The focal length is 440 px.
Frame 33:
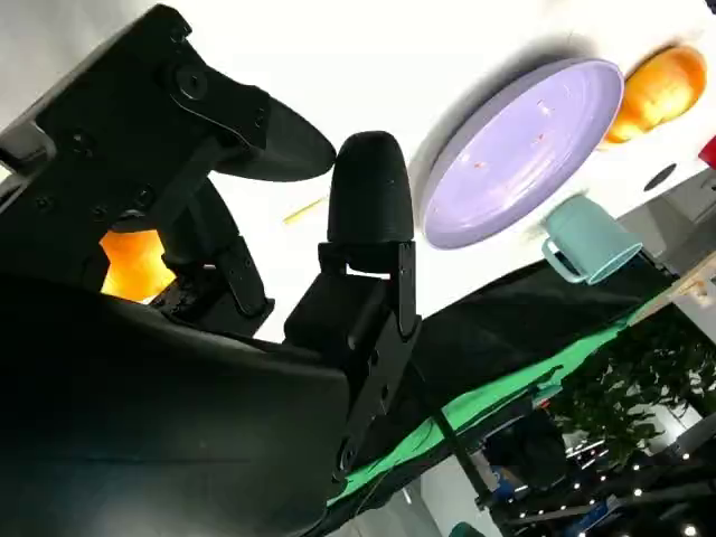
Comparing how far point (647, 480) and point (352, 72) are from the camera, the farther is point (647, 480).
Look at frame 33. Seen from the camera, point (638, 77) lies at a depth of 372 millimetres.
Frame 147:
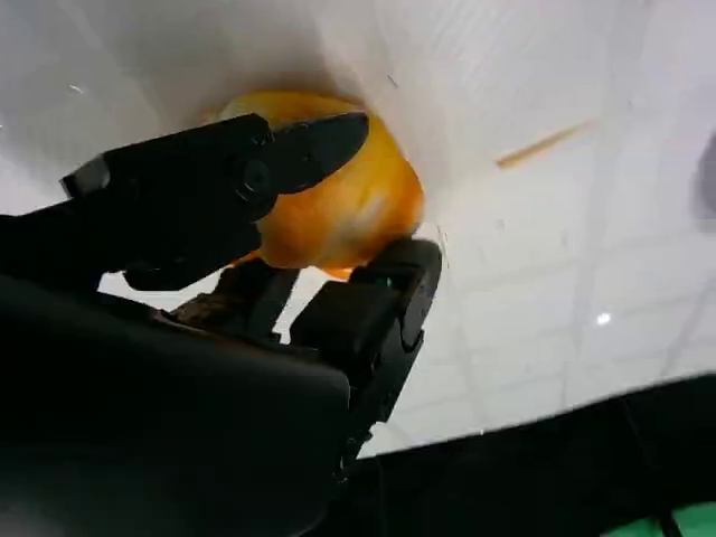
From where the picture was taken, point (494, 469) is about 719 millimetres away.
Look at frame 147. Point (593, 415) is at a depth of 734 millimetres.
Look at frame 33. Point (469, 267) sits 554 millimetres from the camera.
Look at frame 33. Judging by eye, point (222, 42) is 196 millimetres from the camera.
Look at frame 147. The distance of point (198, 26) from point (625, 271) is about 257 millimetres.
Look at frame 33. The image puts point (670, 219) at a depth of 1793 millimetres.
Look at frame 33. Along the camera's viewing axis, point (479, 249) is 525 millimetres out.
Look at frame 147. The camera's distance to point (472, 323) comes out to 293 millimetres.
